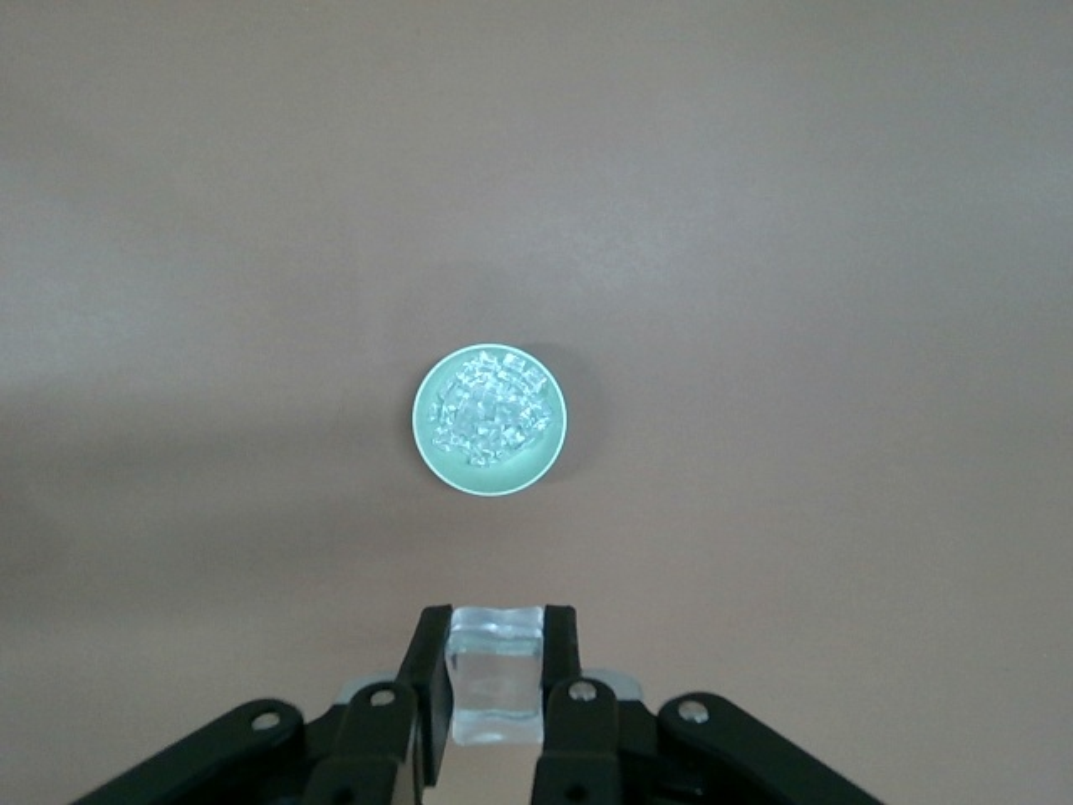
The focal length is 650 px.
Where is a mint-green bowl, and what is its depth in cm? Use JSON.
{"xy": [500, 478], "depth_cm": 59.6}
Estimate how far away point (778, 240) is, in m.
0.61
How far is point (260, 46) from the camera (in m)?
0.57
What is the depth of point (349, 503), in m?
0.63
